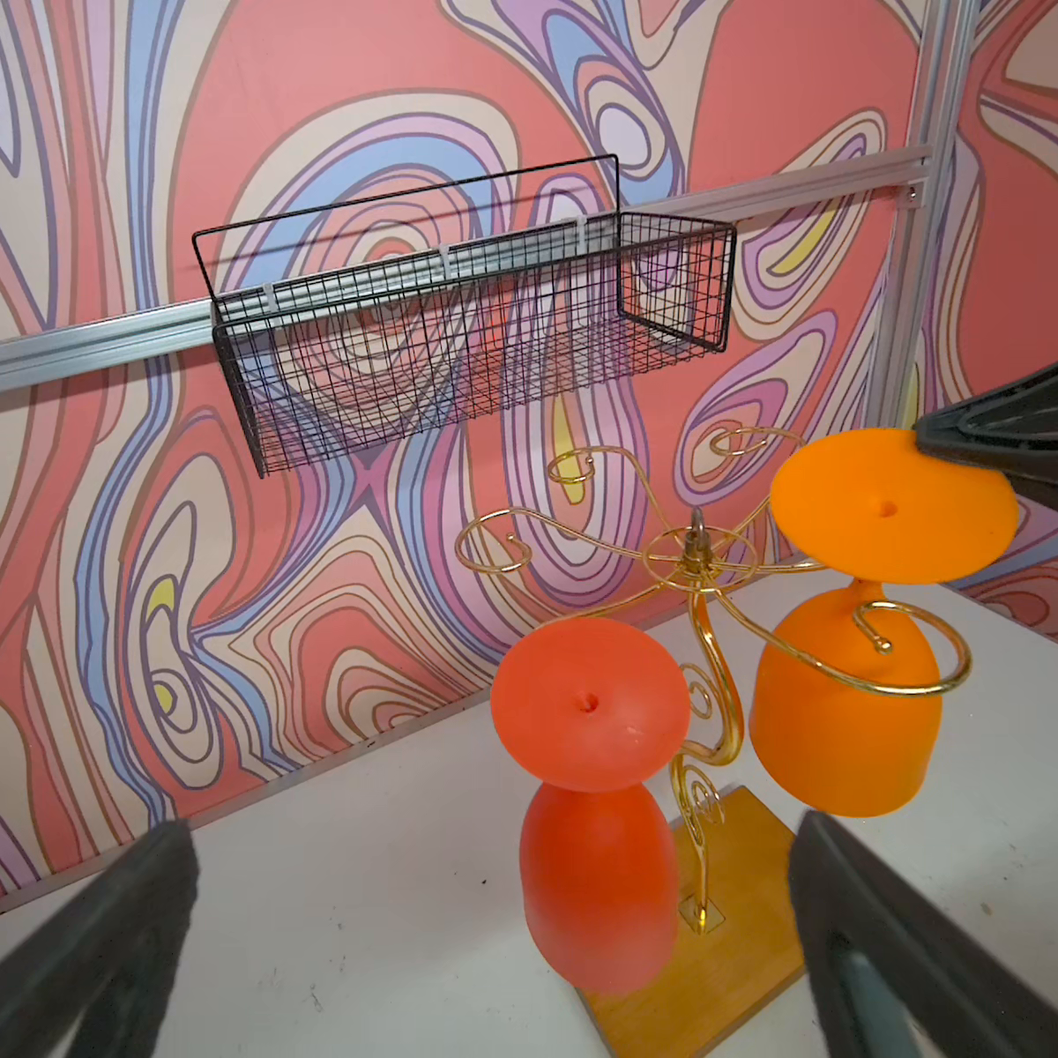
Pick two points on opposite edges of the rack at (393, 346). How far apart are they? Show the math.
True size ≈ 16.7 cm
Edges: (465, 241), (502, 409)
Size in pixels = √((502 − 465)² + (409 − 241)²) = 172 px
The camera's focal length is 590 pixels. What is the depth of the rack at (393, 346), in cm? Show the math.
Distance from the camera = focal length × true size ÷ size in pixels = 590 × 16.7 ÷ 172 = 57.3 cm
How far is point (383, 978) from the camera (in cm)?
46.9
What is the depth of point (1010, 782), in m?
0.519
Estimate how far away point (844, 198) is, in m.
0.678
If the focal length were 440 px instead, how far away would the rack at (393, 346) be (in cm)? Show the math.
Distance from the camera = focal length × true size ÷ size in pixels = 440 × 16.7 ÷ 172 = 42.7 cm
